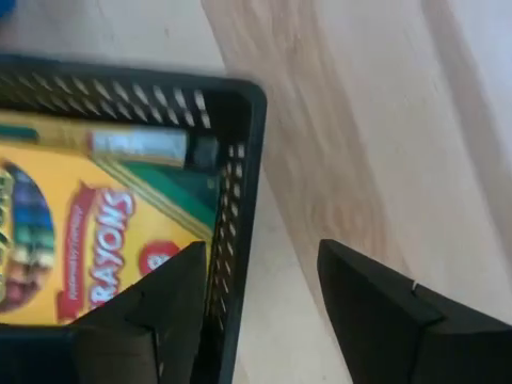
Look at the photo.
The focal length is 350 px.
Compared with the jaws, the yellow-and-green pack at (81, 220) is off to the left.
Compared with the jaws, the black basket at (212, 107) is off to the left.
The z-distance from the camera to the yellow-and-green pack at (81, 220) is 13.2 cm.
In the end effector frame, the vertical misalignment between the approach axis and the black basket is 4.4 cm up.
The forward offset of the black basket from the gripper's fingertips along the tool axis is 2.2 cm.
